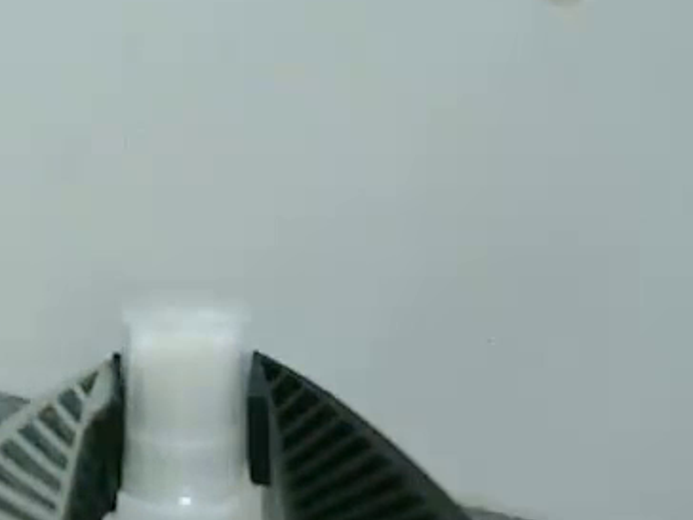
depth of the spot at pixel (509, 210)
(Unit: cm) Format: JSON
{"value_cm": 50.8}

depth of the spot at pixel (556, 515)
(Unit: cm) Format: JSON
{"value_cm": 63.0}

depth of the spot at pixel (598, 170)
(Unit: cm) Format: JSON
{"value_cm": 50.3}

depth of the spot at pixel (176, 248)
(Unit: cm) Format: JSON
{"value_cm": 49.2}

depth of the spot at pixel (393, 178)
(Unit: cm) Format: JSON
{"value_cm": 49.0}

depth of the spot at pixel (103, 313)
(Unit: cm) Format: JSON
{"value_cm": 50.4}

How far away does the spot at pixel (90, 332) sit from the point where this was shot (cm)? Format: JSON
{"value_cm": 50.8}

